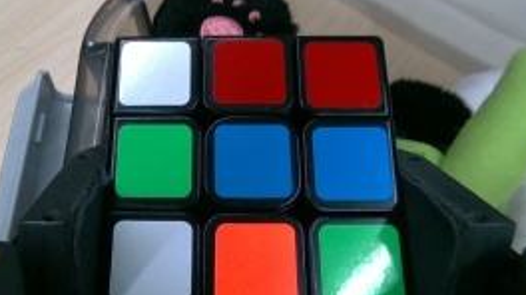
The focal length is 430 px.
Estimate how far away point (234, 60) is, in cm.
9.5
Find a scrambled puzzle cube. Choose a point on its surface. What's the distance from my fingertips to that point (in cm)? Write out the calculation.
Where the fingertips would meet: at (246, 184), depth ≈ 11.4 cm
Scrambled puzzle cube: at (252, 172), depth ≈ 8.8 cm
Ahead = object depth - fingertip depth = 8.8 - 11.4 = -2.6 cm
Right of the fingertips ≈ -0.1 cm
Down from the fingertips ≈ -0.4 cm
Straight-line distance = sqrt(ahead^2 + right^2 + down^2) = sqrt((-2.6)^2 + (-0.1)^2 + (-0.4)^2) = 2.6 cm
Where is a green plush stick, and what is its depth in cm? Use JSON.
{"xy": [513, 116], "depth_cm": 10.8}
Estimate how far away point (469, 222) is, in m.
0.067
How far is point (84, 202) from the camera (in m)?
0.077
